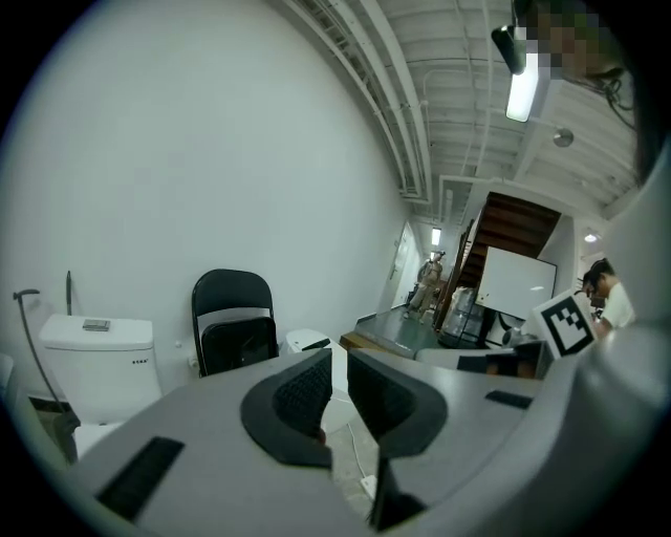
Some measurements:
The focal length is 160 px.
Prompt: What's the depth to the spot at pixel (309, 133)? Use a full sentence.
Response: The camera is separated from the spot at pixel (309, 133) by 33.6 inches.

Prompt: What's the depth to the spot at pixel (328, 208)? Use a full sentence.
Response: The camera is separated from the spot at pixel (328, 208) by 48.2 inches.

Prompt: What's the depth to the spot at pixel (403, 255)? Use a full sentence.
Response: The camera is separated from the spot at pixel (403, 255) by 141.4 inches.

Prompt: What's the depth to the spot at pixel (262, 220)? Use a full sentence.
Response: The camera is separated from the spot at pixel (262, 220) by 32.0 inches.

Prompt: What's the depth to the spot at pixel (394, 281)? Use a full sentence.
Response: The camera is separated from the spot at pixel (394, 281) by 140.1 inches.

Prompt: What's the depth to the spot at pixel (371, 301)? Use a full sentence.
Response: The camera is separated from the spot at pixel (371, 301) by 103.3 inches.

